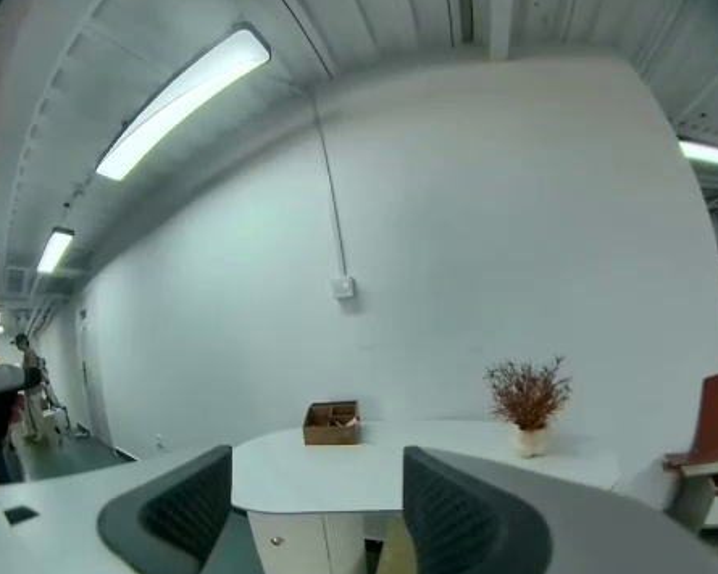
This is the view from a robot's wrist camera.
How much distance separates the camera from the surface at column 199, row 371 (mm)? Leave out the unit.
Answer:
1229
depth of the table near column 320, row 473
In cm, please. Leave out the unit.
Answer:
55.8
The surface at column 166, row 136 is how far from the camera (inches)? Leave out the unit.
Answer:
49.1
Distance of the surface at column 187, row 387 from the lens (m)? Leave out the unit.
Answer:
1.240
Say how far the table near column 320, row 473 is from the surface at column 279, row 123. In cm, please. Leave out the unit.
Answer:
176.7
